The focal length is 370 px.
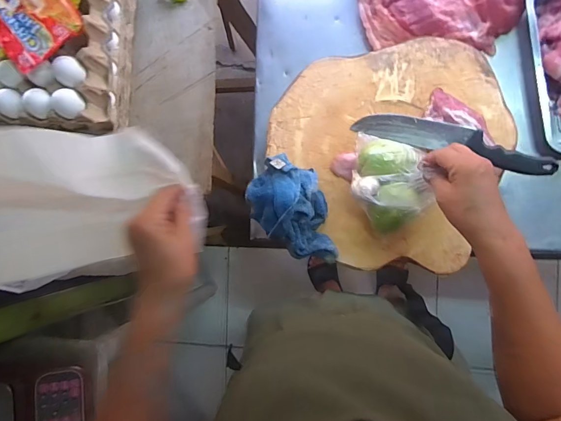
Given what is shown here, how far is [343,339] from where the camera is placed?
346 millimetres

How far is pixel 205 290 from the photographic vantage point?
1391mm

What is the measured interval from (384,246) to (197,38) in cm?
48.1

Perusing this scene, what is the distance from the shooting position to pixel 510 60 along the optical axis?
0.706 meters

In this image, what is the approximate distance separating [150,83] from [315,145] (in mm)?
316

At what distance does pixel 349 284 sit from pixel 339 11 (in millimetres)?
940

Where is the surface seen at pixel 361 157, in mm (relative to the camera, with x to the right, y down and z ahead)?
(132, -85, 593)

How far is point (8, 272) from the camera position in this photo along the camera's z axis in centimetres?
41.1

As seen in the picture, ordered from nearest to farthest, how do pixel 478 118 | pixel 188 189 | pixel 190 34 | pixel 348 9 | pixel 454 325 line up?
pixel 188 189
pixel 478 118
pixel 190 34
pixel 348 9
pixel 454 325

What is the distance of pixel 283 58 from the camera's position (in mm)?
768

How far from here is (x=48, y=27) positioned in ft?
1.791

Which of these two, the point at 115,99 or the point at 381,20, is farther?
the point at 381,20

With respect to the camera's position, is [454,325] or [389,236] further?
[454,325]

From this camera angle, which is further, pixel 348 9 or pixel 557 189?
pixel 348 9

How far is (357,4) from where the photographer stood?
28.79 inches

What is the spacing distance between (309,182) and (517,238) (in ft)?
1.058

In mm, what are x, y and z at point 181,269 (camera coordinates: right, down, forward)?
(-103, 61, 392)

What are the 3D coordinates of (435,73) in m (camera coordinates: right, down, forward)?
(0.266, -0.234, 0.624)

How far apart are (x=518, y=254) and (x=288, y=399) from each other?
0.291 m

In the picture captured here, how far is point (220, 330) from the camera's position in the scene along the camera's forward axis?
4.675 ft

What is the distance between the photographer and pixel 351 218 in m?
0.639

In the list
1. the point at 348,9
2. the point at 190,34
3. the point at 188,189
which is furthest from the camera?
the point at 348,9

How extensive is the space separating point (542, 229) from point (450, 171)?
384mm
